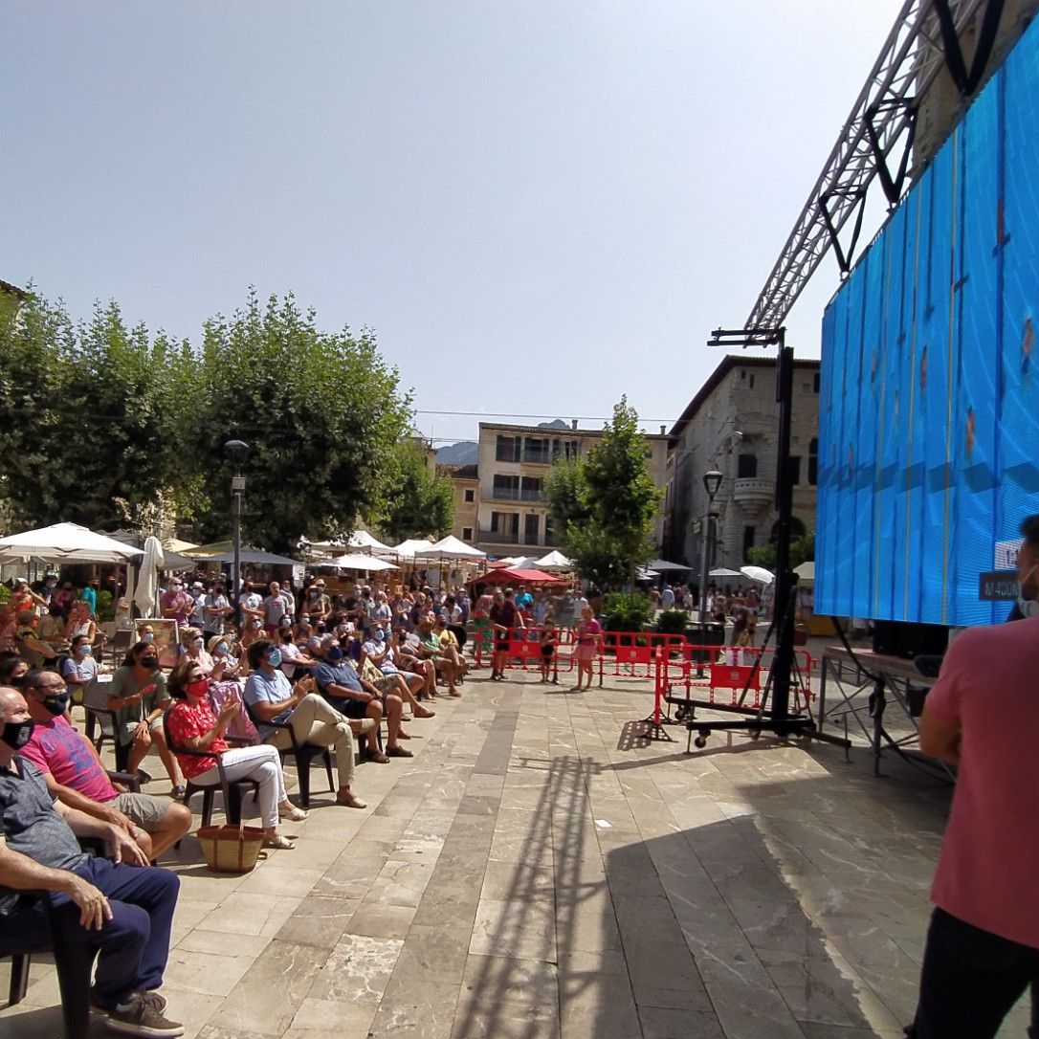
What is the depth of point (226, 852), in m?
4.945
